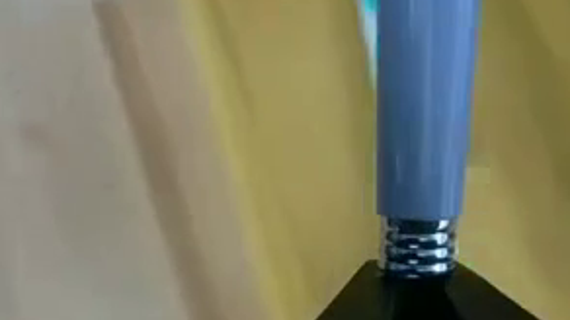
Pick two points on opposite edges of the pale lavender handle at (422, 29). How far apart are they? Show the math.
True span: about 1.4 cm
Edge pixels: (380, 29), (477, 30)
Span in the image = sqrt((477 - 380)^2 + (30 - 29)^2) = 97 px
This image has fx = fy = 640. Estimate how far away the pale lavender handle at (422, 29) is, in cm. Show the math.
Depth = focal length * true span / span in the image = 640 * 1.4 / 97 = 9.2 cm
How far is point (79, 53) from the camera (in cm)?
24.4
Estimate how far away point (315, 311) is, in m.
0.24
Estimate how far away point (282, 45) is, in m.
0.26
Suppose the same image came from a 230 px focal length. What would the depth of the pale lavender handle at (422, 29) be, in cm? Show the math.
Depth = focal length * true span / span in the image = 230 * 1.4 / 97 = 3.3 cm
